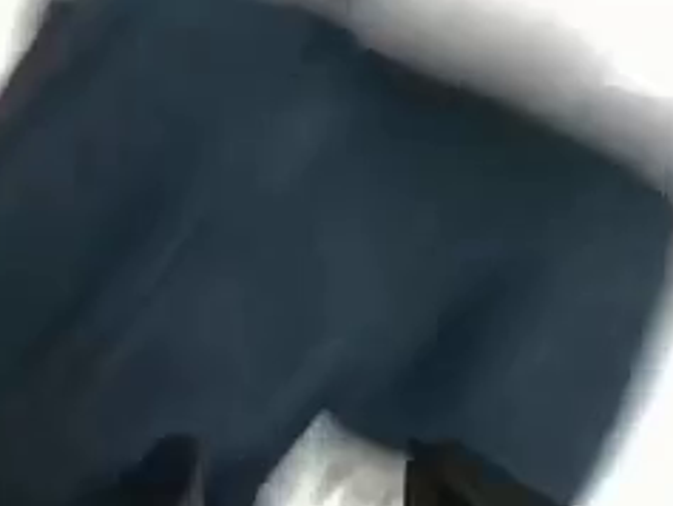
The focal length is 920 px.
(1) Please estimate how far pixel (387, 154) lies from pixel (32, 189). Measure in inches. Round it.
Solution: 4 in.
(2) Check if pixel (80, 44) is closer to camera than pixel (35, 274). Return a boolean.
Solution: False
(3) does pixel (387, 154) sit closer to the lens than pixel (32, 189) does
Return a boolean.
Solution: False
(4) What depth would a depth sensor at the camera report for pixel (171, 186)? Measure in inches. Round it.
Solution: 9 in.
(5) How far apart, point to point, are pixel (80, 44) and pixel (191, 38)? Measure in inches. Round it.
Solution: 1 in.
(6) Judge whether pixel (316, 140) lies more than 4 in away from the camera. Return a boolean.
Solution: True
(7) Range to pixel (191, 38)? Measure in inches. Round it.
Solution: 10 in.
